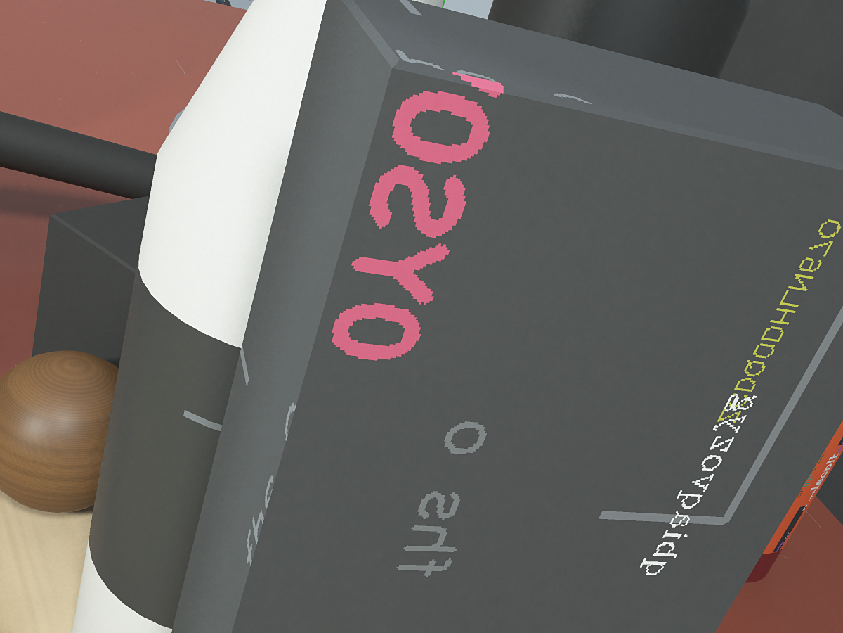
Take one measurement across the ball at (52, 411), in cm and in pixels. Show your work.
Physical size ≈ 4.5 cm
Opposite edges: (35, 509), (63, 350)
Apparent size = √((63 - 35)² + (509 - 350)²) = 161 px
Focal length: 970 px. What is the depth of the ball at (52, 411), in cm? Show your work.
Distance = focal length × physical size / apparent size = 970 × 4.5 / 161 = 27.1 cm
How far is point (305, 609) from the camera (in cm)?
13.9
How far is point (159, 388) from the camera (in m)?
0.19
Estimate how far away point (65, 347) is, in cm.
32.2
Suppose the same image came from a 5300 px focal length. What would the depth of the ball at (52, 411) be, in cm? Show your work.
Distance = focal length × physical size / apparent size = 5300 × 4.5 / 161 = 148.1 cm
